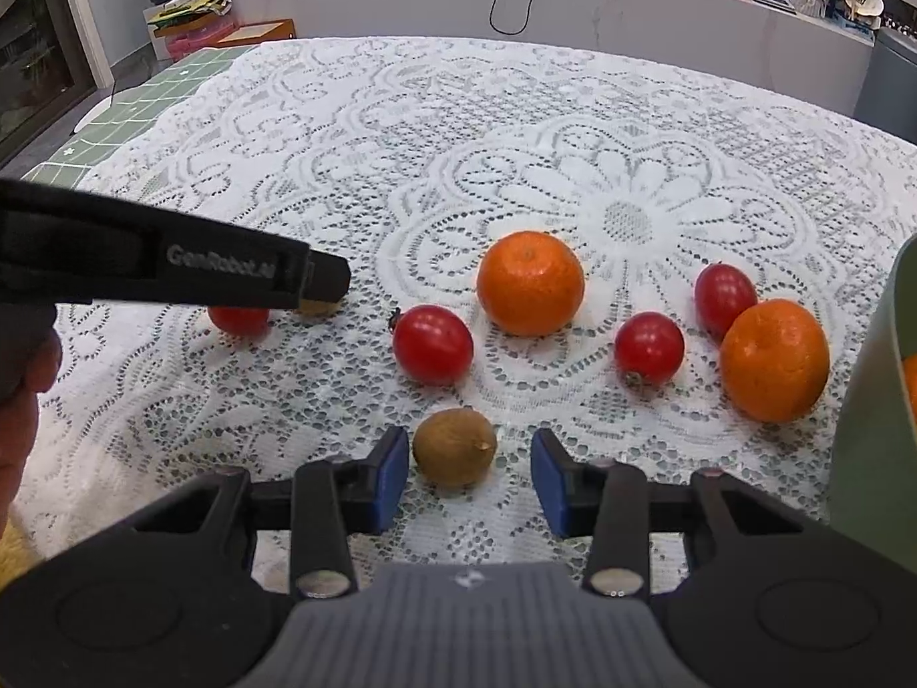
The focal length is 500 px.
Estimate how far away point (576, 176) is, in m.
0.291
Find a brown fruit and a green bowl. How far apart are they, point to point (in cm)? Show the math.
Brown fruit: at (454, 445), depth ≈ 16.2 cm
Green bowl: at (877, 445), depth ≈ 10.5 cm
Difference in the image plane ≈ 12.3 cm
Depth difference = 16.2 - 10.5 = 5.7 cm
Distance = √(difference in the image plane² + depth difference²) = √(12.3² + 5.7²) = 13.6 cm
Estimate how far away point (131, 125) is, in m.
0.418
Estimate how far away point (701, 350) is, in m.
0.206
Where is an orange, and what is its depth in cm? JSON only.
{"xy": [773, 351], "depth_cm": 15.9}
